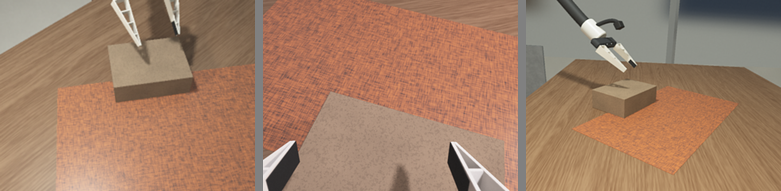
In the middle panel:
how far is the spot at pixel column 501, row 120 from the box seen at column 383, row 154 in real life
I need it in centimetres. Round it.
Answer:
20 centimetres
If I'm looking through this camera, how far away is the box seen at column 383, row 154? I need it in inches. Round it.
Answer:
8 inches
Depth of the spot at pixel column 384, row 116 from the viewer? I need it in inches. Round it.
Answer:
8 inches
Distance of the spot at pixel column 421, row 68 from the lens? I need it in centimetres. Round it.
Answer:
34 centimetres
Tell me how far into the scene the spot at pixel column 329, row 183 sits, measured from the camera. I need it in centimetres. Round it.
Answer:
18 centimetres
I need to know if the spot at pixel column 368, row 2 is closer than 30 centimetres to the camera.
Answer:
No
